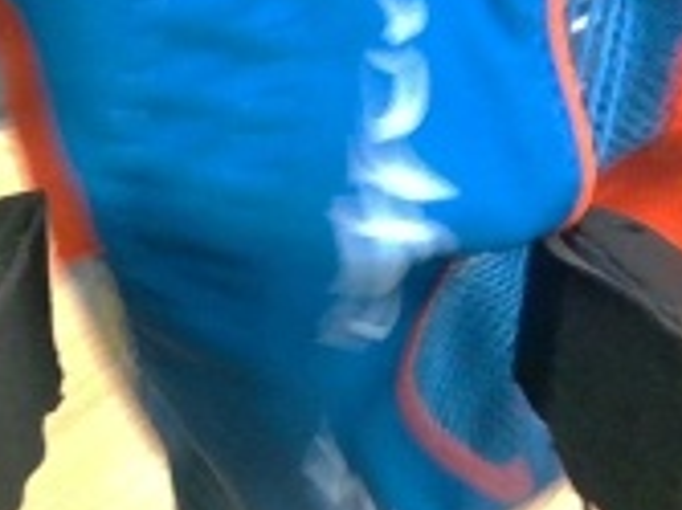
the cap located at (x=365, y=51) range from camera (cm) = 9
Euclidean point (x=206, y=161)–point (x=418, y=91) (cm) = 3
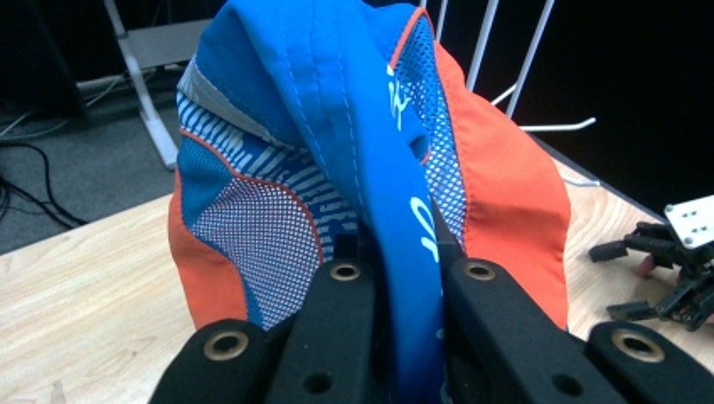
the cap located at (x=379, y=169) range from camera (cm) = 8
Euclidean the cap located at (x=379, y=169)–point (x=403, y=292) (cm) = 3
